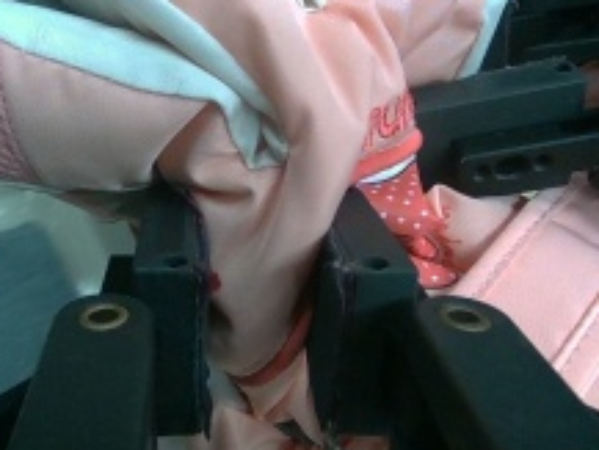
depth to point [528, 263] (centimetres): 10
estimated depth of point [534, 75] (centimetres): 10
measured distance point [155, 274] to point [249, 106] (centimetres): 3
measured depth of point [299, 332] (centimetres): 9
